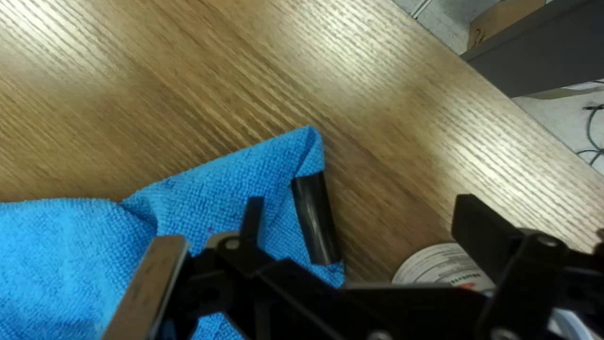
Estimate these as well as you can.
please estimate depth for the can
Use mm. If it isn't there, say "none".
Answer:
171
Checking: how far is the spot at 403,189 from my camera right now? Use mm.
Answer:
180
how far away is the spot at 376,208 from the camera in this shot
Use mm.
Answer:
182
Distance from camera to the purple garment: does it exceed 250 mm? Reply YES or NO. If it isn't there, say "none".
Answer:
none
